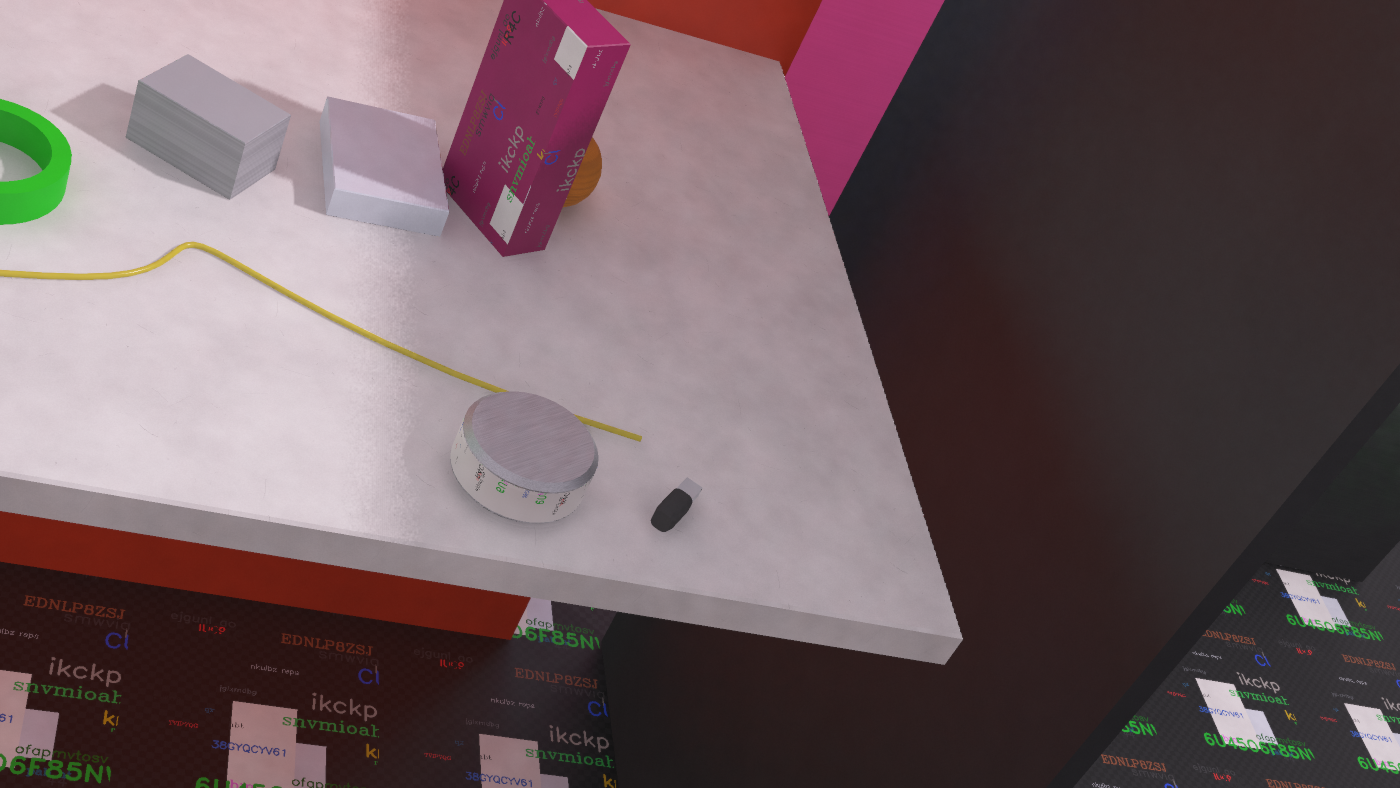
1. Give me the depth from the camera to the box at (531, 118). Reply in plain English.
I'd say 117.8 cm.
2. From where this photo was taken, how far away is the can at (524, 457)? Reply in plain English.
The depth is 102.9 cm.
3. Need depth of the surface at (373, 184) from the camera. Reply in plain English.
Looks like 119.4 cm.
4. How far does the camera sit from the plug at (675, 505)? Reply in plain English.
Somewhere near 107.8 cm.
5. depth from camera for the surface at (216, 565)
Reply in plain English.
The camera is 197.0 cm from the surface at (216, 565).
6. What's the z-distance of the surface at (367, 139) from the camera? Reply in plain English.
Close to 123.1 cm.
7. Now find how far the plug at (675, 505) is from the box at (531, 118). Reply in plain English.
Straight line: 29.0 cm.
